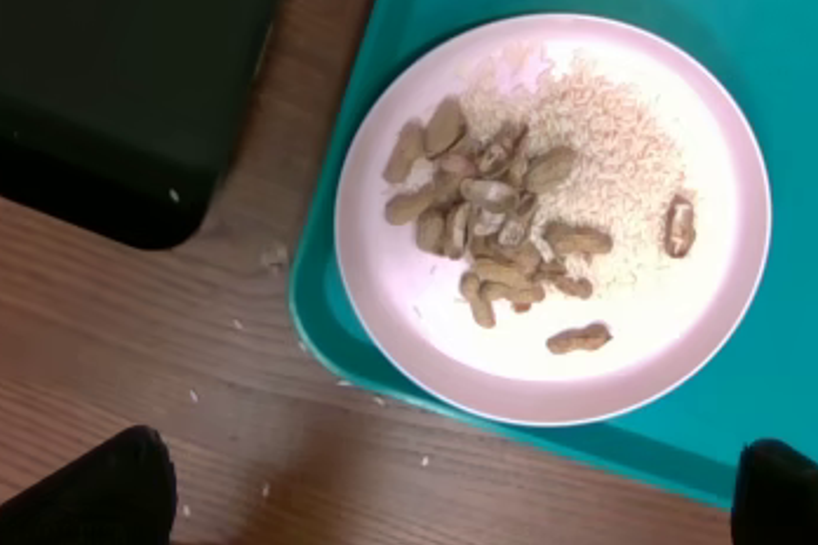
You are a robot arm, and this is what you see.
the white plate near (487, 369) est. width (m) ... 0.188
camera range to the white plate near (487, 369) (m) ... 0.364
